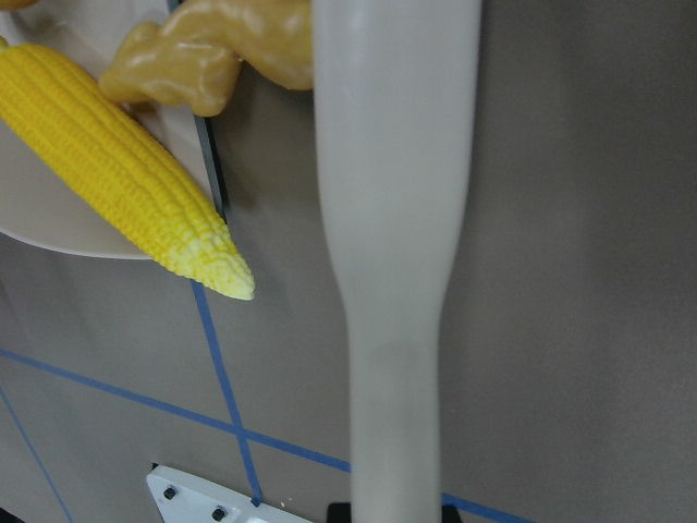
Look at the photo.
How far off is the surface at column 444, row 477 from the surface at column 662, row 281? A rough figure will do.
Roughly 7 inches.
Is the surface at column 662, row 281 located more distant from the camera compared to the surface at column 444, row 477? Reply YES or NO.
NO.
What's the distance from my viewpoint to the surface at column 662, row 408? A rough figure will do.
Roughly 9 inches.
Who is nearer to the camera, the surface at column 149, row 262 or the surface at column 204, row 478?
The surface at column 149, row 262.
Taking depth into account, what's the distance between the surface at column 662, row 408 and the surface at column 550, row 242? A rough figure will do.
Roughly 4 inches.
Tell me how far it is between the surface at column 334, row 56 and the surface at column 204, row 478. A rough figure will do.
Roughly 17 inches.
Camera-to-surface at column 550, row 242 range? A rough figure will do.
Roughly 8 inches.
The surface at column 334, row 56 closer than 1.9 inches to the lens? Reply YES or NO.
NO.
